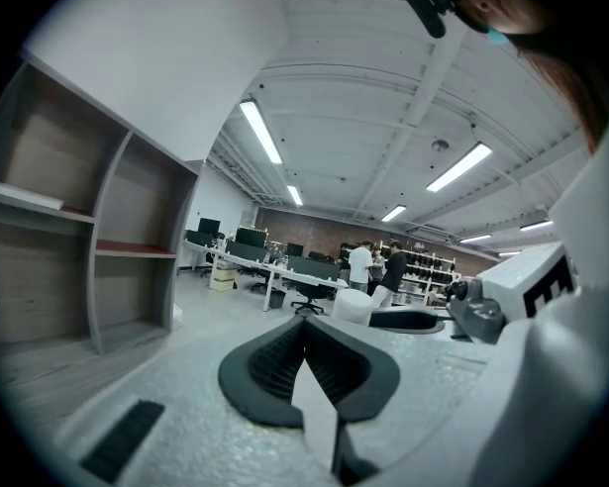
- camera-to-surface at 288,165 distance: 3.14 m
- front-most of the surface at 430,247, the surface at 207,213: The surface at 207,213
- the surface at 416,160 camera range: 1.93 m
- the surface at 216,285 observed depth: 2.69 m
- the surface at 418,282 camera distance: 4.31 m
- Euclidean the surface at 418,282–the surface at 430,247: 1.31 m
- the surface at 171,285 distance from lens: 0.39 m
